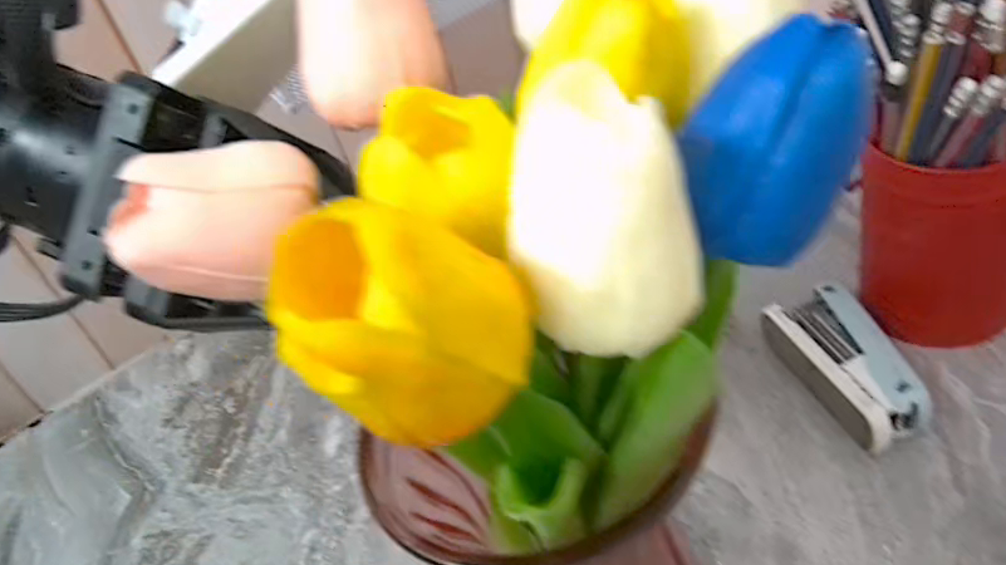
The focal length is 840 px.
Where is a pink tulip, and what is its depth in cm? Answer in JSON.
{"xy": [211, 201], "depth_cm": 20.7}
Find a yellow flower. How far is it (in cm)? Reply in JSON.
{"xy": [403, 317], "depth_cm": 11.9}
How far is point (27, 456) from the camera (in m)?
0.607
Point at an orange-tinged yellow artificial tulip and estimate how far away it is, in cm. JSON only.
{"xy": [622, 23], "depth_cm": 15.7}
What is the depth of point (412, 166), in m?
0.155
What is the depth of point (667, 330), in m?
0.150
